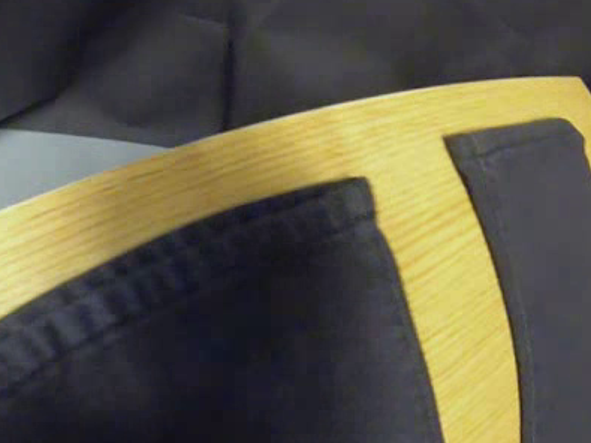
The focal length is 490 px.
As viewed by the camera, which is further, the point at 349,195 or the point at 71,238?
the point at 349,195

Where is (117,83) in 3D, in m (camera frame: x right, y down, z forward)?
(-0.274, -0.280, 0.769)

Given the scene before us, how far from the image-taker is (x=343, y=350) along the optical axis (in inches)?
6.55

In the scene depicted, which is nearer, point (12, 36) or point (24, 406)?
point (24, 406)

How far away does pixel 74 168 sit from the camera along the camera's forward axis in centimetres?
85.2

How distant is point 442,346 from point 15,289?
0.178 meters

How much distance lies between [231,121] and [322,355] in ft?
2.560

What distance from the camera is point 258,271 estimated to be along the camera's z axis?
15.4 centimetres

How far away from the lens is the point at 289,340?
155 millimetres

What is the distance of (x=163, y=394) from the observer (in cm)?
12.6

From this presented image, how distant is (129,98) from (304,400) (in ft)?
2.561

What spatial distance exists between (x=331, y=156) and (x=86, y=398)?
14.0cm

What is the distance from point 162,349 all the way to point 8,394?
47mm

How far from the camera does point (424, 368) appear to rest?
0.625ft

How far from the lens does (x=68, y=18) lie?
1.759 feet

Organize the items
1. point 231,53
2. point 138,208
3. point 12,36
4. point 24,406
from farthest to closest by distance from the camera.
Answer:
point 231,53 > point 12,36 > point 138,208 > point 24,406

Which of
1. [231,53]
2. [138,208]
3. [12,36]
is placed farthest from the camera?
[231,53]

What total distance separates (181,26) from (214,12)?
2.41 inches

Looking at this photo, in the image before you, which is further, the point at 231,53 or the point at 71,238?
the point at 231,53

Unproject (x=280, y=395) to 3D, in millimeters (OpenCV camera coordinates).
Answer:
(-2, 62, 147)

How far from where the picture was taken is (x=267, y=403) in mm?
144

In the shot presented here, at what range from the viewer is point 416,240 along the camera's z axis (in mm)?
212

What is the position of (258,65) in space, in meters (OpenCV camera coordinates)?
(-0.030, -0.277, 0.738)
